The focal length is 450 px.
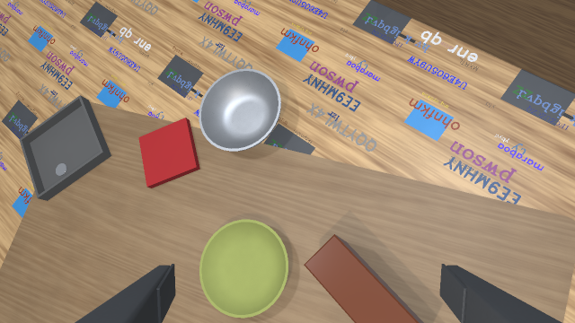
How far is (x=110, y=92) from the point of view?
0.650m

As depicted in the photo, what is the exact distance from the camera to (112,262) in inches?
22.30

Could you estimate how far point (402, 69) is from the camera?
52.4cm

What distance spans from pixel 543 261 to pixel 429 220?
0.108m

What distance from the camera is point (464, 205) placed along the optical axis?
0.459 m

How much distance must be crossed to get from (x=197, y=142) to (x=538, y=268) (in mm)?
407

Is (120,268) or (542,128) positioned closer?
(542,128)

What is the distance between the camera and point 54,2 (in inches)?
29.28

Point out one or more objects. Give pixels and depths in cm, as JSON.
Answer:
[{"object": "tile", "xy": [169, 152], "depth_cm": 57.6}, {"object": "tray", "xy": [66, 145], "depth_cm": 64.1}, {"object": "coin", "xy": [61, 170], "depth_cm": 62.8}, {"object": "bowl", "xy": [243, 268], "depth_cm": 50.7}, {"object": "block", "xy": [357, 285], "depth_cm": 40.6}]

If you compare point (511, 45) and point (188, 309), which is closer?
point (188, 309)

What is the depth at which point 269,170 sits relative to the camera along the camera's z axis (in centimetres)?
53.7

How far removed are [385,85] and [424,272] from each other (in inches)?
8.45

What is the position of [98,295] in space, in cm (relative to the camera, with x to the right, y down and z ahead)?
(-23.6, 16.8, 55.9)

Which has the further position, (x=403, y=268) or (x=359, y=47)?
(x=359, y=47)

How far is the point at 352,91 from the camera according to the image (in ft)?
1.756

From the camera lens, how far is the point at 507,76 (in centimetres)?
48.5

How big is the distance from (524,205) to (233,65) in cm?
38.5

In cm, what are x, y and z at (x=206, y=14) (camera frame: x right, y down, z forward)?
(-11.6, -20.9, 63.7)
